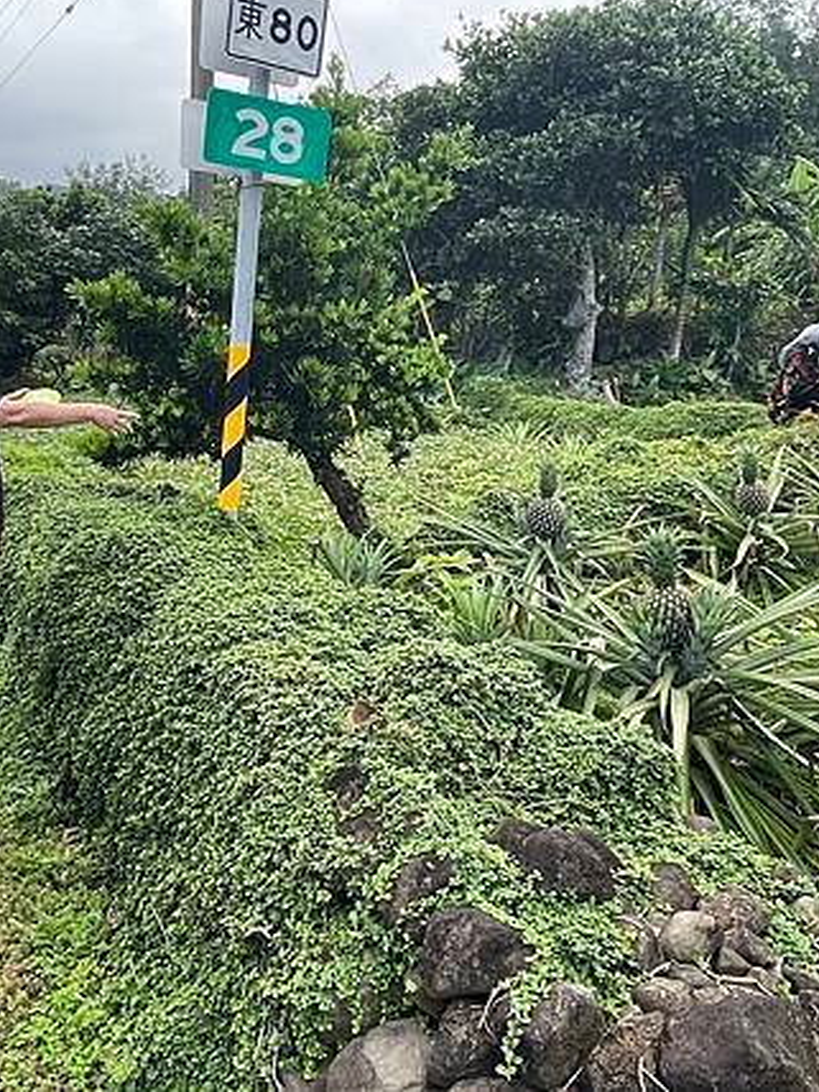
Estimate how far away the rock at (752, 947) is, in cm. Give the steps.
Opposite edges: (723, 931), (775, 965)
Physical size ≈ 11.2 cm
Size in pixels = √((775 − 723)² + (965 − 931)²) = 62 px
Focal length ≈ 1110 px
Distance = focal length × physical size ÷ size in pixels = 1110 × 11.2 ÷ 62 = 200.5 cm
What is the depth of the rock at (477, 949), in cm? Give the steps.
Opposite edges: (417, 954), (527, 954)
Physical size ≈ 18.2 cm
Size in pixels = 527 − 417 = 110 px
Distance = focal length × physical size ÷ size in pixels = 1110 × 18.2 ÷ 110 = 183.7 cm
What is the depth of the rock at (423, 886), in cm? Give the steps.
Opposite edges: (387, 910), (451, 864)
Physical size ≈ 14.1 cm
Size in pixels = √((451 − 387)² + (910 − 864)²) = 79 px
Distance = focal length × physical size ÷ size in pixels = 1110 × 14.1 ÷ 79 = 198.1 cm
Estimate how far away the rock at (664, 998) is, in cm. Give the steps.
Opposite edges: (631, 992), (690, 998)
Physical size ≈ 9.7 cm
Size in pixels = √((690 − 631)² + (998 − 992)²) = 59 px
Distance = focal length × physical size ÷ size in pixels = 1110 × 9.7 ÷ 59 = 182.5 cm
